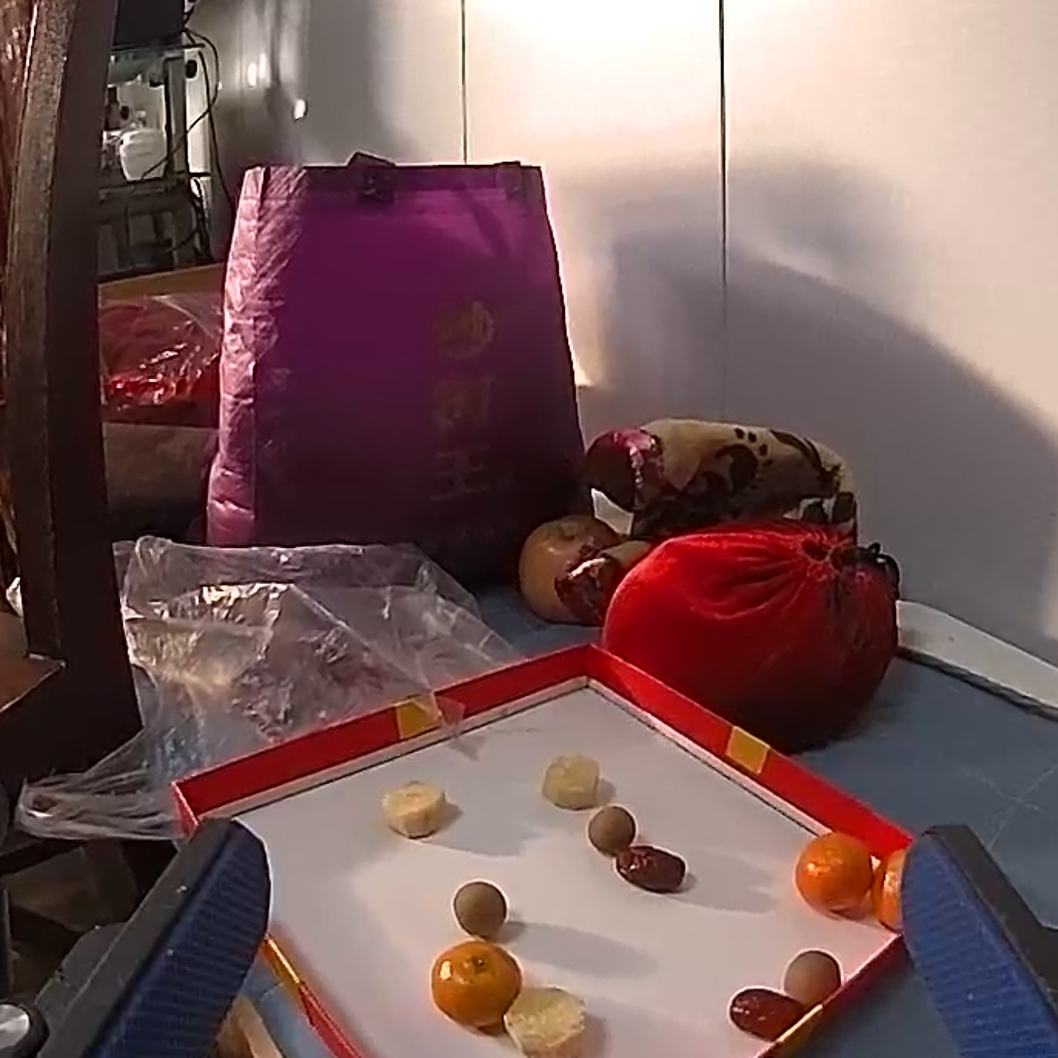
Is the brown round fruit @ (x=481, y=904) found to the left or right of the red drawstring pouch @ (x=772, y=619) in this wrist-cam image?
left

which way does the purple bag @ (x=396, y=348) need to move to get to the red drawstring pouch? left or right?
right

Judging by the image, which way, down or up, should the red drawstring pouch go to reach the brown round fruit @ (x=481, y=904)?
down

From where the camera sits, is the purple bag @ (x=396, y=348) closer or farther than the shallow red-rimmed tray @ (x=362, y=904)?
farther

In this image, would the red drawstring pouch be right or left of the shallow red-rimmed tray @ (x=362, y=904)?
right

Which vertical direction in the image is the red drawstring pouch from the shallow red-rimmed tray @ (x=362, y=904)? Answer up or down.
up

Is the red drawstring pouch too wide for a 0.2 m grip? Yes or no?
no

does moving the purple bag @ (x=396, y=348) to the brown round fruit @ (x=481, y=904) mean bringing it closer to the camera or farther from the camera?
closer

